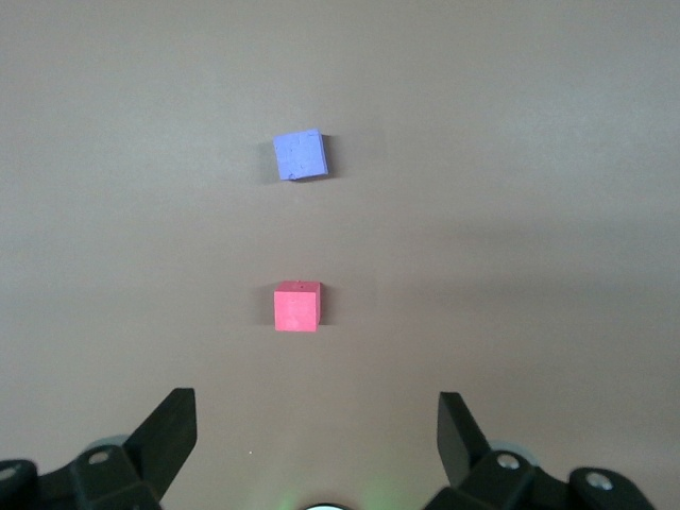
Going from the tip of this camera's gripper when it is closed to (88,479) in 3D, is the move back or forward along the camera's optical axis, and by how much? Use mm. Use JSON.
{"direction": "back", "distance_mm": 68}

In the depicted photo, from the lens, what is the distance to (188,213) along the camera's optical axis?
623 millimetres

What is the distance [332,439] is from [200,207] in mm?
433

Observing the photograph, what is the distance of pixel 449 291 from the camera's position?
631 mm

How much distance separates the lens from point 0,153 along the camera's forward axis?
615 mm

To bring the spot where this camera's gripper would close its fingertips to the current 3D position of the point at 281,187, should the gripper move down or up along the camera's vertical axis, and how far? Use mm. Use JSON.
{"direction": "up", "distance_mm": 169}

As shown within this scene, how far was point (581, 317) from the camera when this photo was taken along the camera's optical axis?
630 millimetres

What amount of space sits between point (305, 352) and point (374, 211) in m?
0.25

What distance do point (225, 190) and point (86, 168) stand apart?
0.703 ft

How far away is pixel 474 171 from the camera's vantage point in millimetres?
596

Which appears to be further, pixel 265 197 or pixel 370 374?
pixel 370 374

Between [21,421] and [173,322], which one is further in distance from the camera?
[21,421]

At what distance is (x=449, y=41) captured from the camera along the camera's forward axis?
0.56 meters

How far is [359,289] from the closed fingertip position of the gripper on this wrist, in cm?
47.3

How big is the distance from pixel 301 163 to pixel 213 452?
510 millimetres

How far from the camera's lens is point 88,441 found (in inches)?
27.76

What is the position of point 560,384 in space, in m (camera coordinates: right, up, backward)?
(0.346, -0.199, -0.652)

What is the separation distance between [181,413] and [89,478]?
41 millimetres

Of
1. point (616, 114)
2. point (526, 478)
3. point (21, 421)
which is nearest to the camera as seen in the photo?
point (526, 478)

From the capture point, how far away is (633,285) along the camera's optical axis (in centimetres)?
61.8

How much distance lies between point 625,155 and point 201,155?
2.012 ft

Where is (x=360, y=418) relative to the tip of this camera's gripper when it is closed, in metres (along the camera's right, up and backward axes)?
(0.039, -0.199, -0.513)

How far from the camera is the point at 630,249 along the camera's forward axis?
60.8 centimetres

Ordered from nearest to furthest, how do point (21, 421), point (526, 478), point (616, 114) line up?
point (526, 478) < point (616, 114) < point (21, 421)

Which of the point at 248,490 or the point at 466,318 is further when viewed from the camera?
the point at 248,490

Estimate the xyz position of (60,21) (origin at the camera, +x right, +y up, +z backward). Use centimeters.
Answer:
(-40.0, 33.6, -57.8)

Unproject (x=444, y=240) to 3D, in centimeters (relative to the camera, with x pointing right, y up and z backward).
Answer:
(15.1, 2.8, -61.6)
